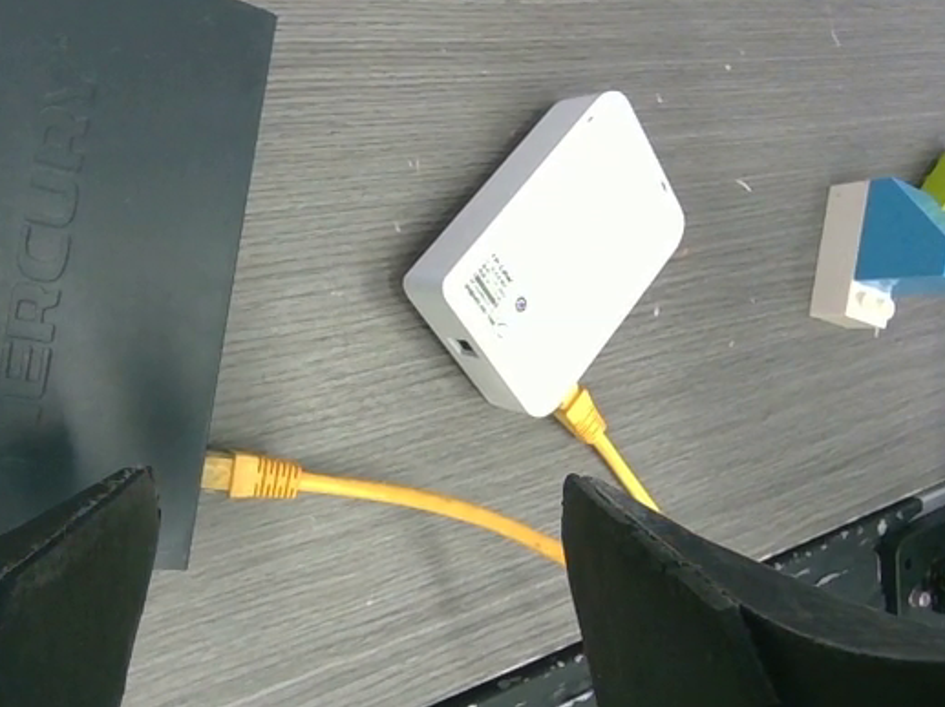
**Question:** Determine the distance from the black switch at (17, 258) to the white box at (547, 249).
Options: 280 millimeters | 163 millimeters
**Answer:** 163 millimeters

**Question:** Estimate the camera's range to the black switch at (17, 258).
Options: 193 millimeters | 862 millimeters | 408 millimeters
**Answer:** 193 millimeters

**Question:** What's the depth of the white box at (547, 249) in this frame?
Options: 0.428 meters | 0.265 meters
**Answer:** 0.265 meters

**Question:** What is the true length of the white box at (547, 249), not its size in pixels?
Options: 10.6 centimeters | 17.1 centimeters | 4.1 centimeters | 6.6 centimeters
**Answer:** 10.6 centimeters

